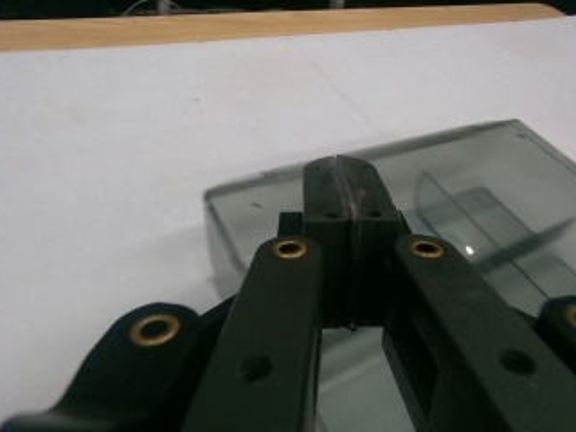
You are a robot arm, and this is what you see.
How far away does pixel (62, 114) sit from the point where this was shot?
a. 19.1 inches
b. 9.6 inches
b
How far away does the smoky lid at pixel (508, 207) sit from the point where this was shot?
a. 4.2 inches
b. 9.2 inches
b
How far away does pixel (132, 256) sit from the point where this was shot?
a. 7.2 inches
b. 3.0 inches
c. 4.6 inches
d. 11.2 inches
a
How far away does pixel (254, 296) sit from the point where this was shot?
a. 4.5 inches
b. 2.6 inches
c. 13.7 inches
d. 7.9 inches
b
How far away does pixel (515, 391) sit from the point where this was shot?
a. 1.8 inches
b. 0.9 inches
a
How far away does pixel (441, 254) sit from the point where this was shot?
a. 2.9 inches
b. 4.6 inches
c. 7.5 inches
a
